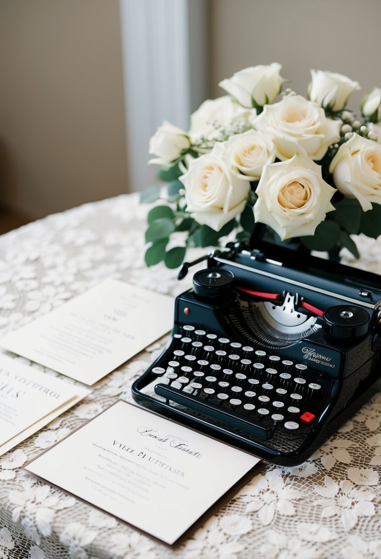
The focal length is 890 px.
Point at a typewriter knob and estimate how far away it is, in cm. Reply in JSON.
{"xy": [346, 322], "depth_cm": 84.2}
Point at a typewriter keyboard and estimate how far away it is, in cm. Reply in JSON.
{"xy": [238, 385], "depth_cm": 88.7}
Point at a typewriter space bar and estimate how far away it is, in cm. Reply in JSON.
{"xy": [214, 411], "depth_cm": 85.2}
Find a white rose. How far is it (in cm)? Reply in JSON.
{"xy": [298, 127], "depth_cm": 95.0}
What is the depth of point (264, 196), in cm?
90.8
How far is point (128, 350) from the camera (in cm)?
99.3
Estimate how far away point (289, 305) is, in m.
0.928
